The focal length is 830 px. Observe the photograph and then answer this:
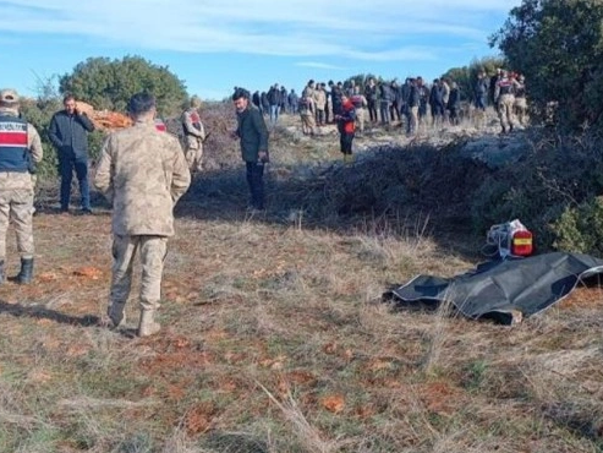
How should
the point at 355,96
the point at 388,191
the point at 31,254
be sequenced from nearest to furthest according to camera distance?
the point at 31,254, the point at 388,191, the point at 355,96

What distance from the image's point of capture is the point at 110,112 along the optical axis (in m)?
24.9

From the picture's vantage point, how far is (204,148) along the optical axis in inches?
751

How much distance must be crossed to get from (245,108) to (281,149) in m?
8.54

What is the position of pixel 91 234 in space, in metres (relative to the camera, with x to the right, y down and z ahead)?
(-2.75, 0.10, 10.95)

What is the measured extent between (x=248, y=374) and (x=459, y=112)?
2208cm

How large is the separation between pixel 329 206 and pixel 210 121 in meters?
10.7

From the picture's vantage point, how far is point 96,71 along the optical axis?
98.3ft

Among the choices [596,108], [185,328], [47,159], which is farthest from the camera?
[47,159]

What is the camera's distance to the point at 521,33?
11.0 metres

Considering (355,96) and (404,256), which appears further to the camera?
(355,96)

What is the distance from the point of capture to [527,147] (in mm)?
10980

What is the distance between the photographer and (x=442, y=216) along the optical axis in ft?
35.5

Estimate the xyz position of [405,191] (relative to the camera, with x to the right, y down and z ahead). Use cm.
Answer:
(145, -49, 1148)

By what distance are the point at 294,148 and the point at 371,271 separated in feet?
44.8

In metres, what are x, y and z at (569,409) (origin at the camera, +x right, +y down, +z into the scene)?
(1.43, 0.97, 4.37)

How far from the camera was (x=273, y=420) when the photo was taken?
4445 millimetres

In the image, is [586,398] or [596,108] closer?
[586,398]

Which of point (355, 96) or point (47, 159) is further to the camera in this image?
point (355, 96)

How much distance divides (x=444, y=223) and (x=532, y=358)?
551 centimetres

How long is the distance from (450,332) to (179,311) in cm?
228

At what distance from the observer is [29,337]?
20.1ft

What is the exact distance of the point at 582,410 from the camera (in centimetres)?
432
